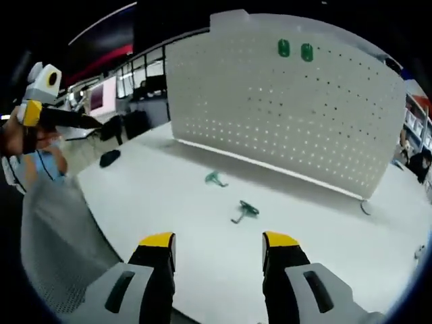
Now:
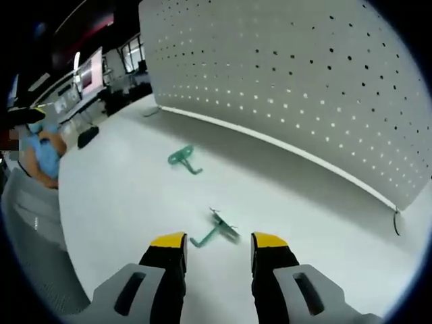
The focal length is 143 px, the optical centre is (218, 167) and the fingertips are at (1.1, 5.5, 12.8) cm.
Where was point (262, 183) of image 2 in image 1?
[267, 190]
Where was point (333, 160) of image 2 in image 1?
[314, 175]
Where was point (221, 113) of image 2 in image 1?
[228, 146]
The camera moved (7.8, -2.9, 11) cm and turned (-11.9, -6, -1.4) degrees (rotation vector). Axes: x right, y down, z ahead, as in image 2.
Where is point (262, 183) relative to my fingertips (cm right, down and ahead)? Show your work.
Match in image 1: (267, 190)
Lens distortion: small
Corrected for the turn = (267, 190) rotated by (11.9, 6, 1.4) degrees = (283, 162)
Parallax in x = 283 - 262 = 21 px
Pixels from centre = 283 - 218 = 65 px
Depth = (focal length * move right - pixels from centre * move ahead) / parallax = (143 * 7.8 - 65 * 11) / 21 = (1115.4 - 715) / 21 = 400.4 / 21 = 19.1 cm
Right of the camera ~ 6.0 cm
Down from the camera ~ 2.2 cm
Offset = (right, down, depth) - fingertips = (6.0, 2.2, 19.1) - (1.1, 5.5, 12.8) = (4.9, -3.3, 6.3) cm
Would the fingertips close on that exact spot? no
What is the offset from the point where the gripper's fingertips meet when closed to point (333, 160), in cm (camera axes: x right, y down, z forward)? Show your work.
Match in image 1: (314, 175)
Lens distortion: too large to triangulate
Depth by eye ~ 17.8 cm
Right of the camera ~ 18.8 cm
Down from the camera ~ -1.0 cm
Offset = (right, down, depth) - fingertips = (18.8, -1.0, 17.8) - (1.1, 5.5, 12.8) = (17.7, -6.5, 5.0) cm
Would the fingertips close on that exact spot? no
